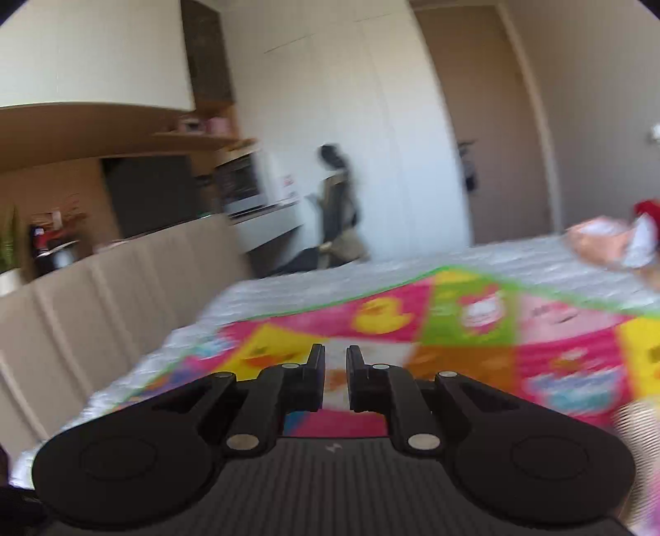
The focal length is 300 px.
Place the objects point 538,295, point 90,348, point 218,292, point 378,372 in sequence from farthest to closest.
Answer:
point 218,292, point 90,348, point 538,295, point 378,372

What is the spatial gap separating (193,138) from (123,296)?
132.3cm

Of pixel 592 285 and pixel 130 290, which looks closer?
pixel 592 285

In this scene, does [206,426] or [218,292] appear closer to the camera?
[206,426]

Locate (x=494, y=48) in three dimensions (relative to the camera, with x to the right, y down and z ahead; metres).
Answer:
(1.349, -1.930, 1.769)

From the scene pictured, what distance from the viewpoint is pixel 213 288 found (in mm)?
1095

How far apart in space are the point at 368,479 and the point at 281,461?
1.7 cm

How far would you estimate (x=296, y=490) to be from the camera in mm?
44

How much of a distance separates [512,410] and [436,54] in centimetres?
271.6

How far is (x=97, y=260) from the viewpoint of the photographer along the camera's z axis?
2.151ft

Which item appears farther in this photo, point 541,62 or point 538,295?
point 541,62

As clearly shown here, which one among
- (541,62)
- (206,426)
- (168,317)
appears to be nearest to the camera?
(206,426)

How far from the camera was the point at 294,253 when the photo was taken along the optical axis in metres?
2.237

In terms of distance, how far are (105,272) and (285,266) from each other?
137.1 centimetres

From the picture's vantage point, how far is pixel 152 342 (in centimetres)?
78.3

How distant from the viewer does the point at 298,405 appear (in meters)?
0.090

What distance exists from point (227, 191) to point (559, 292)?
2.136 metres

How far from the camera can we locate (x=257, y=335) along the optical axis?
0.711m

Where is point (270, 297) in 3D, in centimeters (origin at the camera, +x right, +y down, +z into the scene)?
(-21.0, 6.1, 100.9)

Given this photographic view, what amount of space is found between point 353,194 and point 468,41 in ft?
5.696

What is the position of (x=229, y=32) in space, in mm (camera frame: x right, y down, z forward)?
(-842, -1985, 1775)

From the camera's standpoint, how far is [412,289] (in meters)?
0.707

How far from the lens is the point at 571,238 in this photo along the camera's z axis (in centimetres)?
76.1
